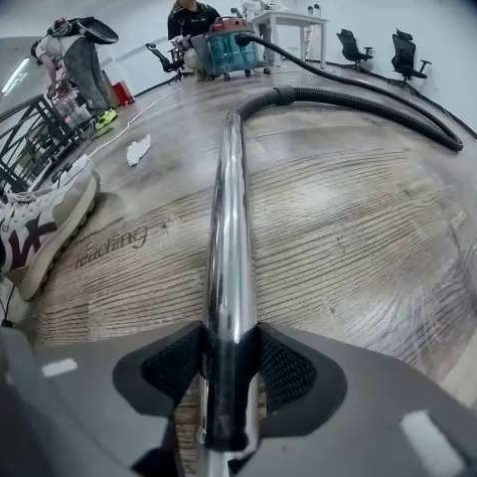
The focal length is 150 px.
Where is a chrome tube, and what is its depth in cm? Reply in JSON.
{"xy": [236, 358], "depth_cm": 8.7}
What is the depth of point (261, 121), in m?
0.247
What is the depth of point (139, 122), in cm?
46.7
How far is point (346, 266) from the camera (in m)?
0.110
